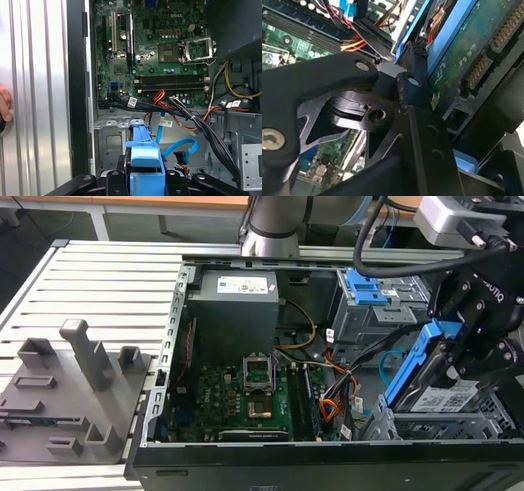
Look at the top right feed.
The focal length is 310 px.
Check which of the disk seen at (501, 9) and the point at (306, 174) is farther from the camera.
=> The point at (306, 174).
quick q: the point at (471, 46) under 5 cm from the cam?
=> No.
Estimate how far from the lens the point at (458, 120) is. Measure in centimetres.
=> About 11.3 cm.
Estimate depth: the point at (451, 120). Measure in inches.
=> About 4.5 in.
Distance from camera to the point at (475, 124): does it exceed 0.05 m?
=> Yes.
